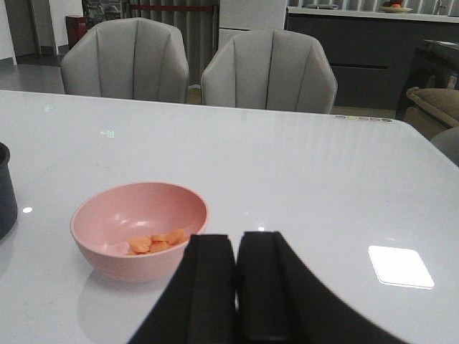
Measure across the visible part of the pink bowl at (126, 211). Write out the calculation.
True size: about 12.3 cm
Edges: (71, 231), (204, 231)
Apparent size = 204 - 71 = 133 px
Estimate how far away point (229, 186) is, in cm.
54.2
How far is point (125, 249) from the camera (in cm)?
38.9
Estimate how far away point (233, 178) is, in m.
0.567
